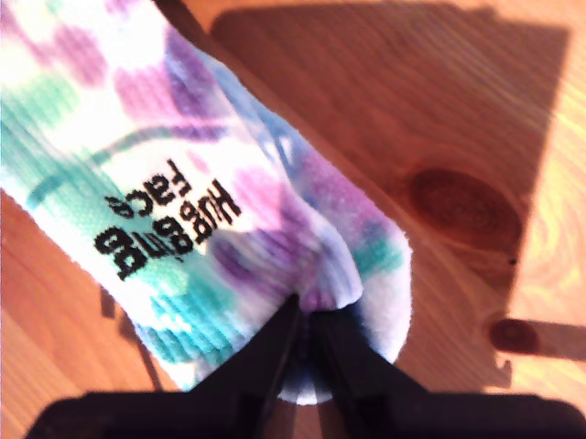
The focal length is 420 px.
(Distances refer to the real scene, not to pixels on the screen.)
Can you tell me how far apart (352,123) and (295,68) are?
26 mm

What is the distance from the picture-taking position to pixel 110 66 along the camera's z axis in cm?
11.7

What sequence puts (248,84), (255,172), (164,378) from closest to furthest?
(255,172) → (248,84) → (164,378)

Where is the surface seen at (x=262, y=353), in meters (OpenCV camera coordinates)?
(-0.008, 0.030, 0.093)

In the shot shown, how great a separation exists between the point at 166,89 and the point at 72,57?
3.0 centimetres

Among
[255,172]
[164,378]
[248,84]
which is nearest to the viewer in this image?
[255,172]

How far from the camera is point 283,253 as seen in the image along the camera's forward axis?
0.372 feet

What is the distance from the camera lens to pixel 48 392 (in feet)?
0.573

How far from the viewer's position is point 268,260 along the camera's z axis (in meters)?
0.114

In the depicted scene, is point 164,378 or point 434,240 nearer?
point 434,240

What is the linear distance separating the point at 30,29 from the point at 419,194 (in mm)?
123

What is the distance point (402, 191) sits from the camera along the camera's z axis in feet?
0.423

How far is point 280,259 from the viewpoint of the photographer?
11.4 cm

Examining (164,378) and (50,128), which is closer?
(50,128)

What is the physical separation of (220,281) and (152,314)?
0.80 inches

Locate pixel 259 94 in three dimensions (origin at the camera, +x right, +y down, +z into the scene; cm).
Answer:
(-1.3, -4.1, 13.6)

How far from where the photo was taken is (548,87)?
4.55 inches

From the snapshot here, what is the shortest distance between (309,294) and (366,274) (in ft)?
0.055

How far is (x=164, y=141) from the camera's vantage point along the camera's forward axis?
115 mm

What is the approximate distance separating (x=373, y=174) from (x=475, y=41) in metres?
0.047

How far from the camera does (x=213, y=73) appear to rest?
0.382 ft

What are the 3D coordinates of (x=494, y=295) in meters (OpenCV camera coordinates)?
(0.059, 0.023, 0.126)
